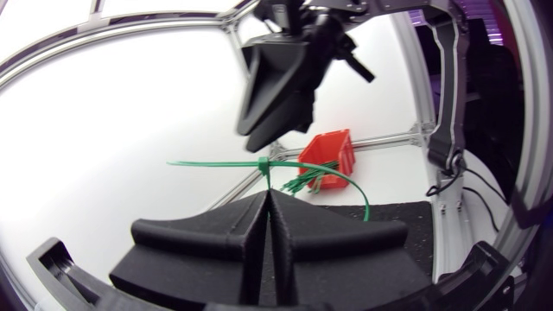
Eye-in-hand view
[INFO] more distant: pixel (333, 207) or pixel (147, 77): pixel (147, 77)
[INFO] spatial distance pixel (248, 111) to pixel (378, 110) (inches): 27.5
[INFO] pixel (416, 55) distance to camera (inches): 18.9
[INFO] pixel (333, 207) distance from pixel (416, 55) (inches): 22.6
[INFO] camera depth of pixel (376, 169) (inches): 22.8
